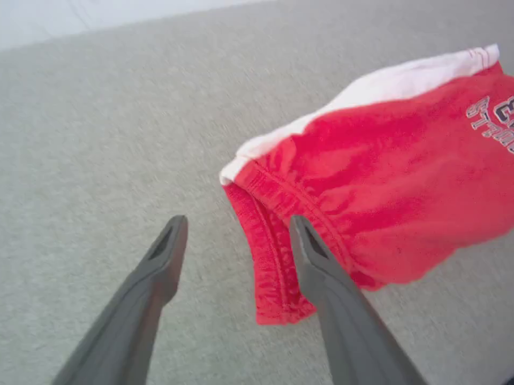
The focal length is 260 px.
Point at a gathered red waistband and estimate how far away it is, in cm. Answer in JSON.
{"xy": [271, 256], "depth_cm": 15.2}
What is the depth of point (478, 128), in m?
0.218
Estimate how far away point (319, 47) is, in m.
0.285
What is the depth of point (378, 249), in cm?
15.5
